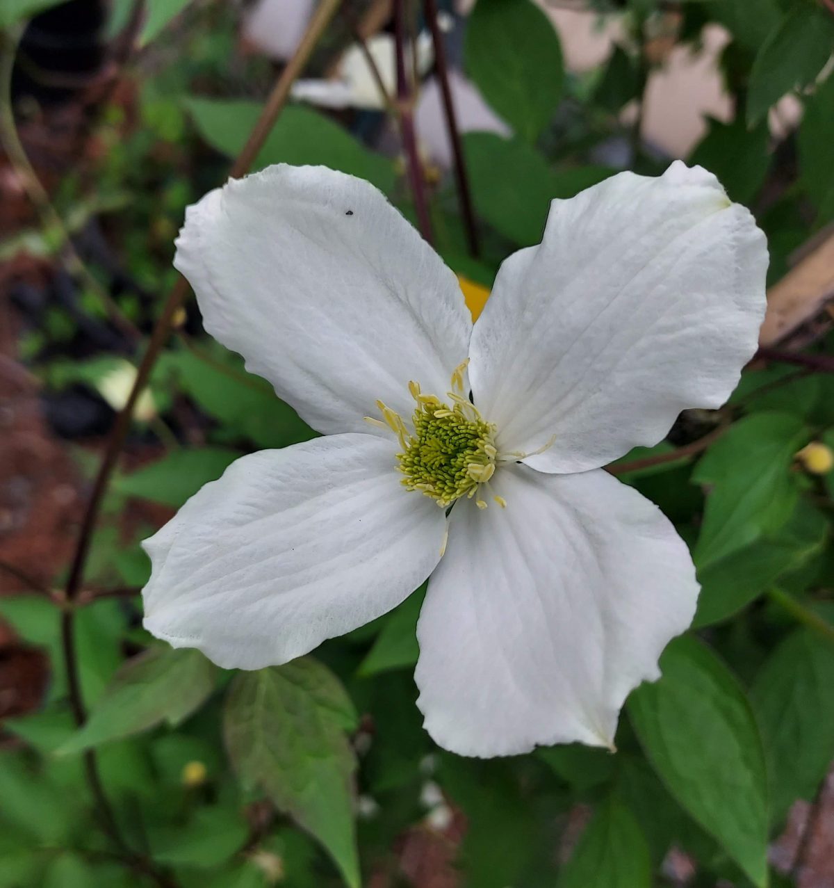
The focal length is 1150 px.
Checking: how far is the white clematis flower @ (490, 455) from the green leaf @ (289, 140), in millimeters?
Just about 68 millimeters.
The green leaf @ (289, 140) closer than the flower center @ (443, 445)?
no
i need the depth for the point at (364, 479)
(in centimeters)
Approximately 13.5 centimeters.
